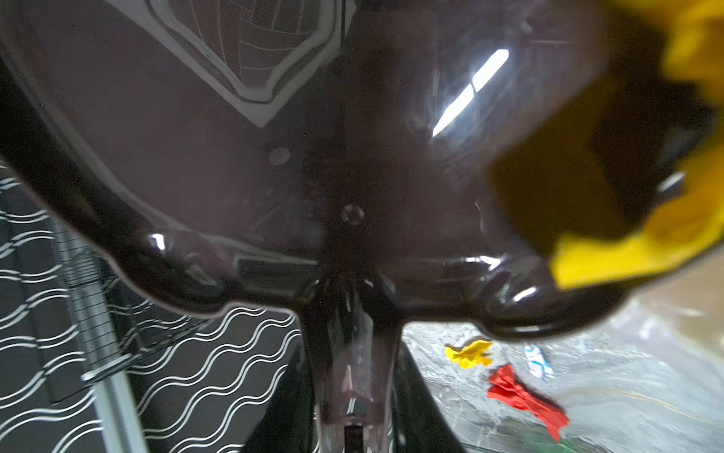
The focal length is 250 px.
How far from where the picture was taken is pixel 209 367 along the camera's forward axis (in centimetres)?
40.0

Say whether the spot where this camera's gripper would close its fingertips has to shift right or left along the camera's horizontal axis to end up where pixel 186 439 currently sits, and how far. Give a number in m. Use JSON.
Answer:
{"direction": "left", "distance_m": 0.236}

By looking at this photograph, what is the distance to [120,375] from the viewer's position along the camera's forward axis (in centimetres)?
32.9

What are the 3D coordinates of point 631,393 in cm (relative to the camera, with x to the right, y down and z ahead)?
(29.3, 17.8, 26.9)

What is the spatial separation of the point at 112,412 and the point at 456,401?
1.605 ft

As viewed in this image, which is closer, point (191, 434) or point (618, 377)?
point (618, 377)

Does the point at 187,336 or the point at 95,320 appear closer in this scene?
the point at 95,320

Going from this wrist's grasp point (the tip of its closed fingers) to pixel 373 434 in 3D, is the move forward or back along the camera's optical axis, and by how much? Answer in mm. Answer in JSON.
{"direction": "back", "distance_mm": 38}

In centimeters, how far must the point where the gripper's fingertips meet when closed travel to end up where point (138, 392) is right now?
42.2

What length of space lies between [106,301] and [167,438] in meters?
0.195

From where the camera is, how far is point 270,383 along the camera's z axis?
440 millimetres

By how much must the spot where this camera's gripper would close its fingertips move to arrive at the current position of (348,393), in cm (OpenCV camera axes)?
(-0.1, -0.7, -2.7)

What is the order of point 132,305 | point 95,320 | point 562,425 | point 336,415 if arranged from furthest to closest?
point 132,305 → point 95,320 → point 562,425 → point 336,415

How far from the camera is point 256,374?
17.13 inches

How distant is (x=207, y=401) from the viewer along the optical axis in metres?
0.383

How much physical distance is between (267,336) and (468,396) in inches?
14.11

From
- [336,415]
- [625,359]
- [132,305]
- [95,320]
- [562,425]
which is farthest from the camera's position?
[132,305]

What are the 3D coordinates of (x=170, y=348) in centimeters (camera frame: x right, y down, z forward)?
(-28.0, 18.9, 38.1)

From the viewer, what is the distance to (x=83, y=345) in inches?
12.77

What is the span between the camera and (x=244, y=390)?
41.6 centimetres

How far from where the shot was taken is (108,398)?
0.317m

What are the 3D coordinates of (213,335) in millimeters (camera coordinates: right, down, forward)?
(-237, 187, 420)

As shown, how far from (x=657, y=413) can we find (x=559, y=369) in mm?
78

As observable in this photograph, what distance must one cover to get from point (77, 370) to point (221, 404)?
0.600 feet

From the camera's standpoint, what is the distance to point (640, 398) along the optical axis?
265 millimetres

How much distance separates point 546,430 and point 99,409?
0.571m

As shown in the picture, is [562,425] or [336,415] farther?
[562,425]
